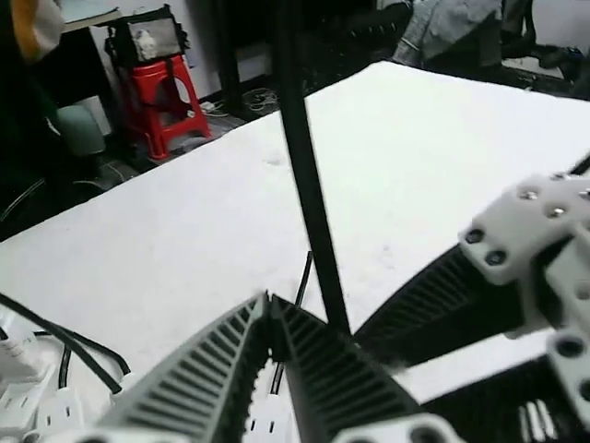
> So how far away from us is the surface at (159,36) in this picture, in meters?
1.494m
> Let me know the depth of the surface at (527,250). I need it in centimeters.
11.6cm
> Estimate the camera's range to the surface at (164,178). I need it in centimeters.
46.4cm
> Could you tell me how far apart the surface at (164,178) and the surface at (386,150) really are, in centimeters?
24.8cm
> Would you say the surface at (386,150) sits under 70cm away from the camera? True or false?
true
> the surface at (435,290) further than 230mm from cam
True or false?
false
